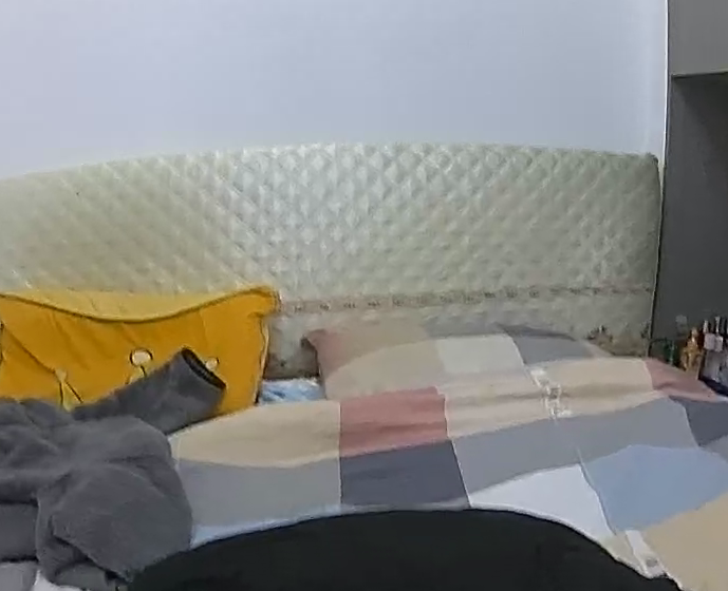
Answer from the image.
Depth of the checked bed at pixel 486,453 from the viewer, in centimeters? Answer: 97.9 centimeters
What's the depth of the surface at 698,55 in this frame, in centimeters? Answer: 137.0 centimeters
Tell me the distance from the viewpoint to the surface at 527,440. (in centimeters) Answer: 100.4 centimeters
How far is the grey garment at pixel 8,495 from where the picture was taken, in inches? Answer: 30.5 inches
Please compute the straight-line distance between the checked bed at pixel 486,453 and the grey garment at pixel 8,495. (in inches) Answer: 28.4 inches
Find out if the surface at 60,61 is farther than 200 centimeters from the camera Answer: No
